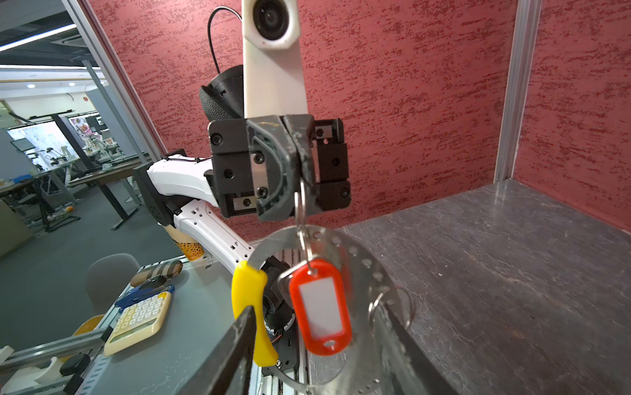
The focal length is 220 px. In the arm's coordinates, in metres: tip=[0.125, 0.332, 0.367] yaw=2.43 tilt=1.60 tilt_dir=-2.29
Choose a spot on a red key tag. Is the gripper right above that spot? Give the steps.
Red key tag: pixel (325, 331)
Going straight down, the gripper lands at: (312, 329)
Gap right in the picture ≈ 0.006 m
Gap up in the picture ≈ 0.000 m
Picture right, in the arm's axes = (cos(yaw), sin(yaw)) = (cos(2.43), sin(2.43)) = (-0.757, 0.653)
Picture up, in the arm's axes = (-sin(yaw), cos(yaw)) = (-0.653, -0.757)
Move = gap right × picture right + gap up × picture up = 0.006 × (-0.757, 0.653) + 0.000 × (-0.653, -0.757) = (-0.005, 0.004) m
Target = tip + move = (0.125, 0.332) + (-0.005, 0.004) = (0.120, 0.336) m
Distance to move = √((-0.005)² + 0.004²) = 0.006 m
Lined up (within 0.02 m)? 0.006 < 0.02, so yes
